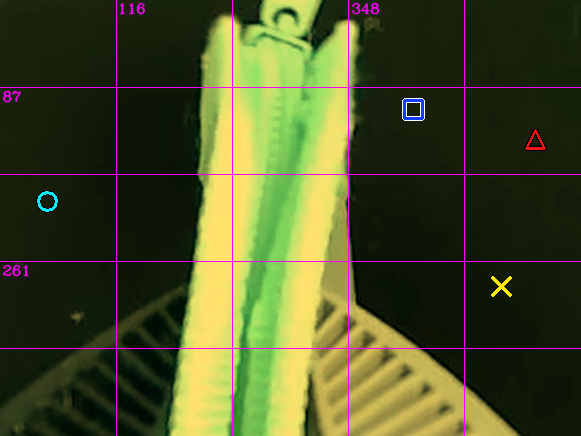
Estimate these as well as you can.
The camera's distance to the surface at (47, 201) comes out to 472 mm.
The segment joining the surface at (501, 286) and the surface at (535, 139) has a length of 72 mm.
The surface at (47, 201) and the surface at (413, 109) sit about 193 mm from each other.
